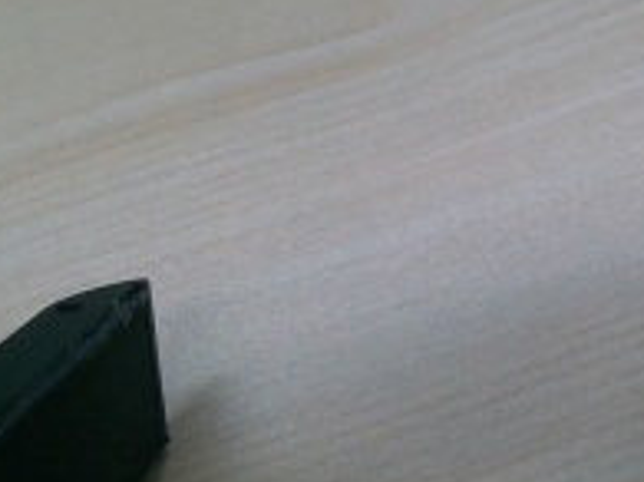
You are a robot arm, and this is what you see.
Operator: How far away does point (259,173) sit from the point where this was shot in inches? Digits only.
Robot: 4.9
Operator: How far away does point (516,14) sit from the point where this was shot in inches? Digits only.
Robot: 5.3
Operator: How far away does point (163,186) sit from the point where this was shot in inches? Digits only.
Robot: 4.9
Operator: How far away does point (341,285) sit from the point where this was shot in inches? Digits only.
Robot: 4.4
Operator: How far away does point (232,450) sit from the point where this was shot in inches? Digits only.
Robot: 4.0
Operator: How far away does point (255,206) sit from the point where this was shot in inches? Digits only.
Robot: 4.8
